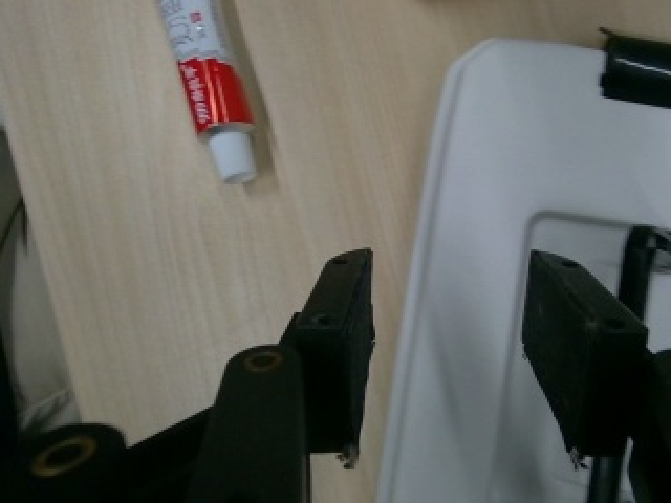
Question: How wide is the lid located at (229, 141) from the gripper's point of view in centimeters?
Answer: I'd say 1.5 cm.

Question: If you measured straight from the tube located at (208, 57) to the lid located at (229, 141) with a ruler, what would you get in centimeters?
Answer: The distance is about 3.2 cm.

